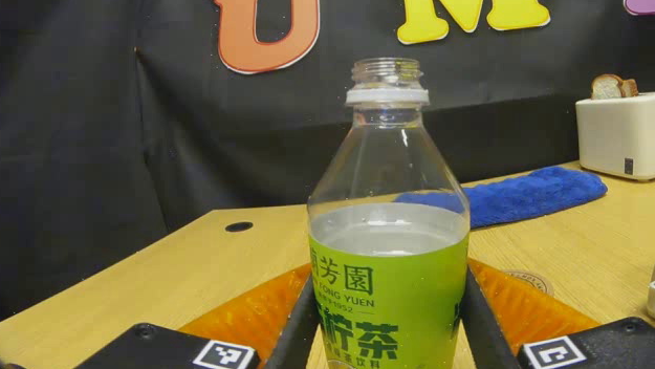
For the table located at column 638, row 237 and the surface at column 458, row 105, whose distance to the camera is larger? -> the surface at column 458, row 105
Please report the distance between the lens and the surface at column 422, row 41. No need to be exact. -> approximately 53 cm
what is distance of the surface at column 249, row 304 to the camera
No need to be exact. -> approximately 11 cm
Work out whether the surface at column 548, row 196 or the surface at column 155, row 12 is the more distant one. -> the surface at column 155, row 12
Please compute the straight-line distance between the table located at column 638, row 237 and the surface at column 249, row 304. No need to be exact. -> approximately 35 cm
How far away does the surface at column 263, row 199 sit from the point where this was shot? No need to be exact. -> approximately 69 cm
